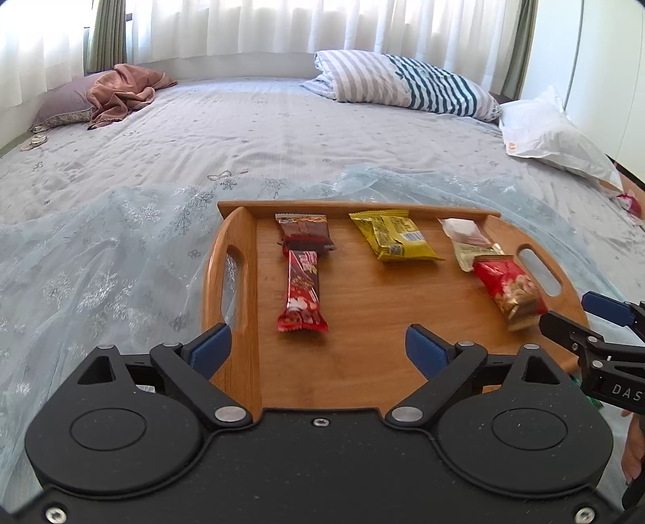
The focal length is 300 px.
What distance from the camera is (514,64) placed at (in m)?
1.323

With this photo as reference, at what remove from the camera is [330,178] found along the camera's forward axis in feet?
1.402

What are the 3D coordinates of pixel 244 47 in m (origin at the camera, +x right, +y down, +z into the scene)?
(-0.389, -1.041, 1.223)

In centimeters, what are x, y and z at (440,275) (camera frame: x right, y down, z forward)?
(11.9, 2.1, 28.6)

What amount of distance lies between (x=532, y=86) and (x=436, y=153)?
4.430 feet

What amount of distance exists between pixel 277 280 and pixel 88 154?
0.551 metres

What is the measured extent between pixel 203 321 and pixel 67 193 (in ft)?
1.292

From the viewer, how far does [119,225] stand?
0.263 meters

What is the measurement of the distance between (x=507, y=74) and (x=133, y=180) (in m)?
2.074

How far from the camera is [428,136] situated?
769 millimetres

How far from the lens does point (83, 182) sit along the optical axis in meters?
0.376

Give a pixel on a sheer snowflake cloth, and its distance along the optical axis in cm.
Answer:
(121, 250), 25.2 cm

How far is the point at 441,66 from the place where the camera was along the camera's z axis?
4.557ft

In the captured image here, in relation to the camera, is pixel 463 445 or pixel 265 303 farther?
pixel 265 303

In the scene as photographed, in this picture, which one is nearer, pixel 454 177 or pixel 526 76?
pixel 454 177

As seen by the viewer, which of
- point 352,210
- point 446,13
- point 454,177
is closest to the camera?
point 352,210

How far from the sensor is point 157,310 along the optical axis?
0.203 metres

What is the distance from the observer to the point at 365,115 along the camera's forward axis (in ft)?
2.820
